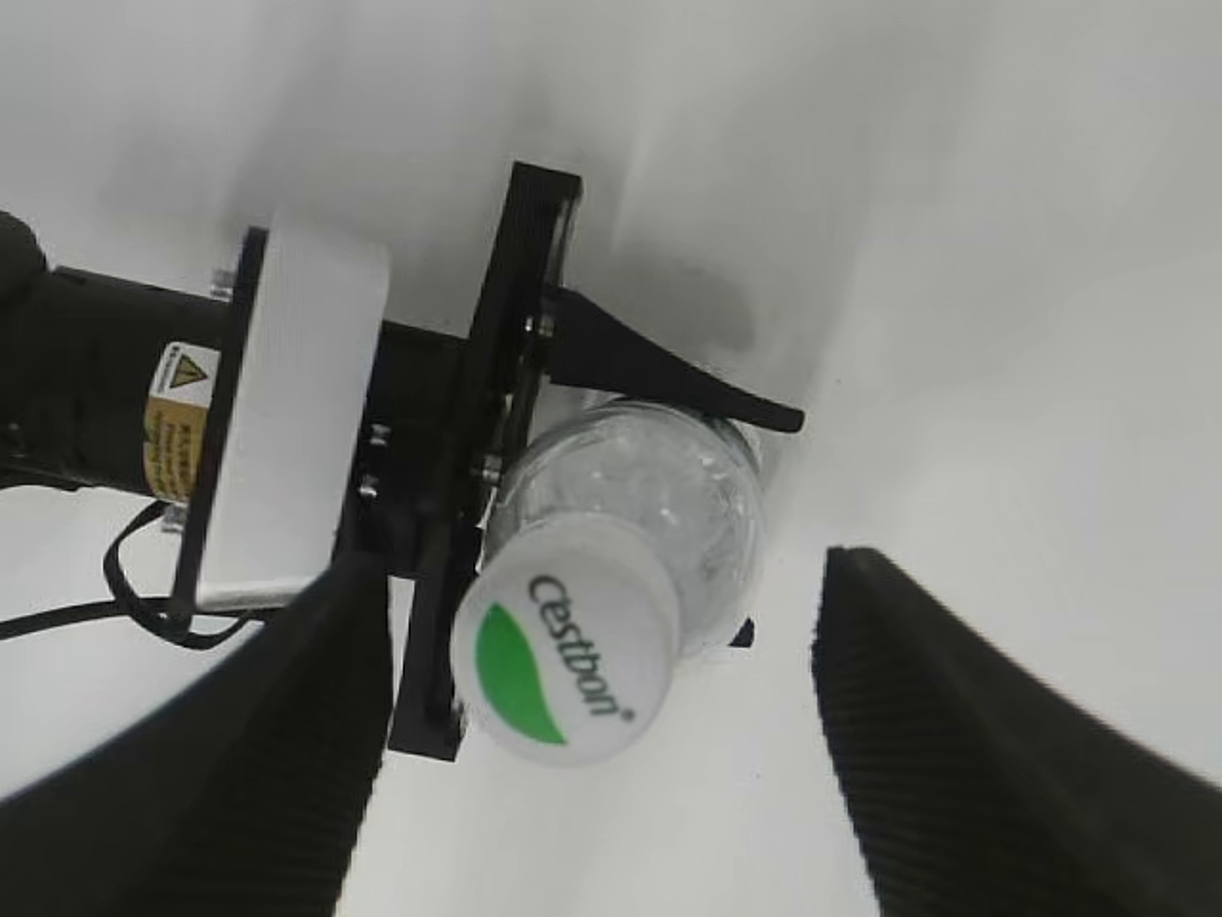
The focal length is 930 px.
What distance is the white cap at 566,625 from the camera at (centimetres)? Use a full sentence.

Measured from the camera, the white cap at 566,625 is 12.6 centimetres away.

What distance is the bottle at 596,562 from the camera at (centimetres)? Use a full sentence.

Measured from the camera, the bottle at 596,562 is 12.6 centimetres away.

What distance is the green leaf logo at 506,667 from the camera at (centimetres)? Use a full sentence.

Measured from the camera, the green leaf logo at 506,667 is 12.8 centimetres away.

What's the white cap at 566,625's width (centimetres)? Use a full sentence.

The real-world width of the white cap at 566,625 is close to 3.0 centimetres.

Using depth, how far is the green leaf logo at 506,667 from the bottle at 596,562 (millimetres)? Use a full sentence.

The 3D distance between the green leaf logo at 506,667 and the bottle at 596,562 comes to 19 millimetres.

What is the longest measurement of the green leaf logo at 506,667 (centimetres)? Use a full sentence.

The real-world length of the green leaf logo at 506,667 comes to approximately 1.8 centimetres.

